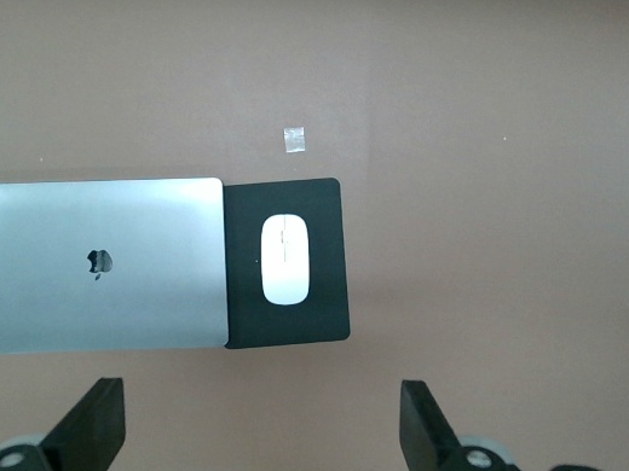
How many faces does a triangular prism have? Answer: Five
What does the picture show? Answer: A closed silver laptop with an apple logo lies next to a white mouse on a dark mouse pad, with a small shiny square nearby and dark gripper fingers at the bottom edge.
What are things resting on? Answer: A plain brownish-beige surface
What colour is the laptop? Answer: Silver
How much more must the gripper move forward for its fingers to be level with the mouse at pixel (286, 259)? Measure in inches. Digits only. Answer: 16.6
